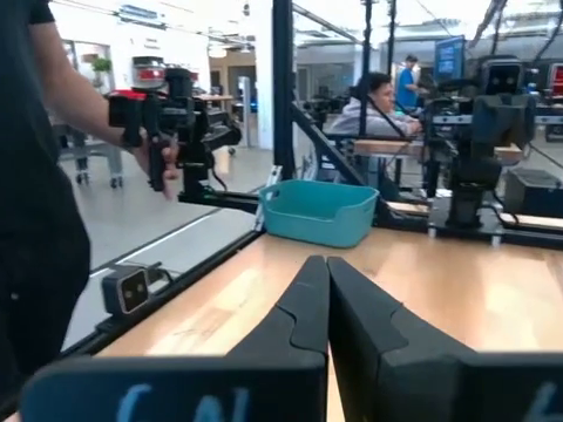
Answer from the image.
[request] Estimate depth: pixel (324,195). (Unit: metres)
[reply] 0.753
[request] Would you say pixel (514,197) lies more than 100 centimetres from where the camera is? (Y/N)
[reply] Y
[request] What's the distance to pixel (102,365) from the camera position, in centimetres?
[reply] 3.6
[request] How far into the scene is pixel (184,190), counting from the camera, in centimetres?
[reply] 91.6
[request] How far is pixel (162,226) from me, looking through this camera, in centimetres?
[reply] 320.9
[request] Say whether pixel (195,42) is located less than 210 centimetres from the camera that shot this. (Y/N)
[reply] N
